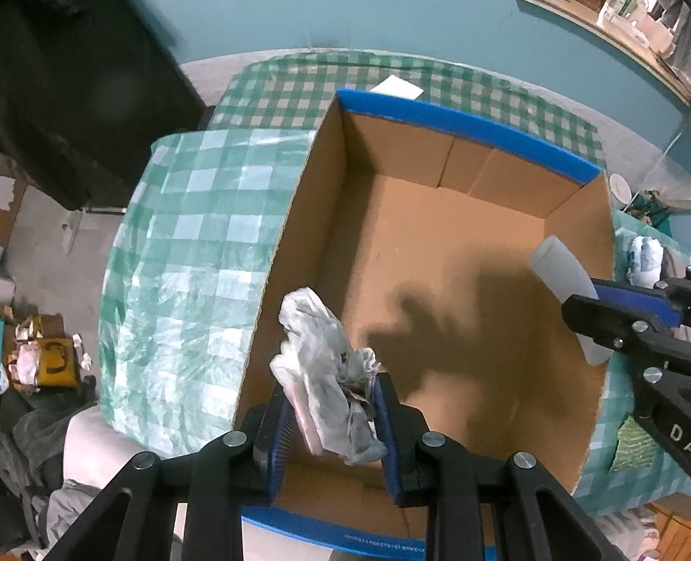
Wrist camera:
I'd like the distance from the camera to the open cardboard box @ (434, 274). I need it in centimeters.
Approximately 27.4 cm.

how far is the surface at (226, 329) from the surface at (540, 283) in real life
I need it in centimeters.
Approximately 31.1 cm.

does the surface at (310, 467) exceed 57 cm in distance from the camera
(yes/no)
No.

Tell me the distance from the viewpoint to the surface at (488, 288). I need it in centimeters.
Approximately 26.7 cm.

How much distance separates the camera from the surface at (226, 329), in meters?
Approximately 0.276 m.

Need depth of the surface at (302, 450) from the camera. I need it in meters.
Approximately 0.243 m.

